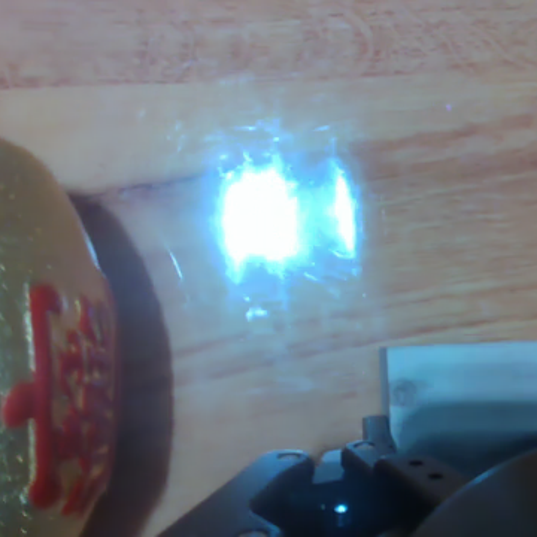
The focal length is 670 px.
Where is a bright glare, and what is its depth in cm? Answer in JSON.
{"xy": [260, 202], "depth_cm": 26.4}
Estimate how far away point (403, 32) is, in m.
0.268
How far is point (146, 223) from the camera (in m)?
0.263
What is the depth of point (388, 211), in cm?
26.4
